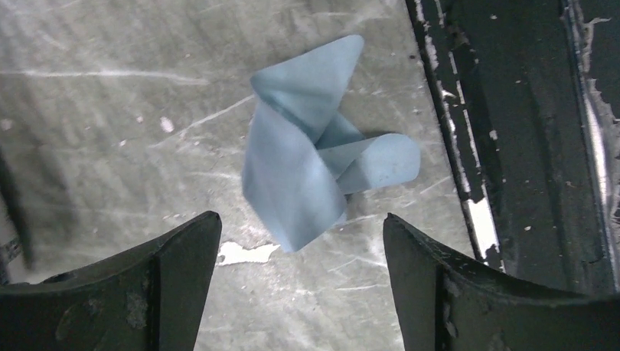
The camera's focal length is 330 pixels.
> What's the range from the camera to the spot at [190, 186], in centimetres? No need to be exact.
About 19 centimetres.
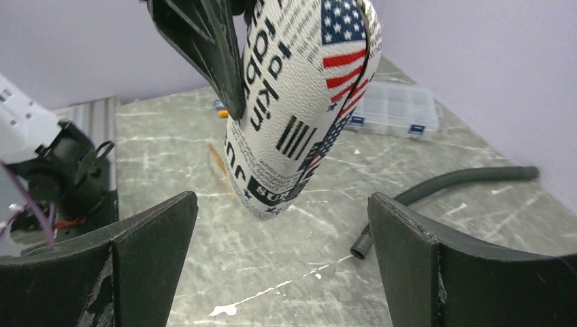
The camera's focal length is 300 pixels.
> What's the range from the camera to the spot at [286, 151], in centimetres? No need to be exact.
About 14 centimetres.
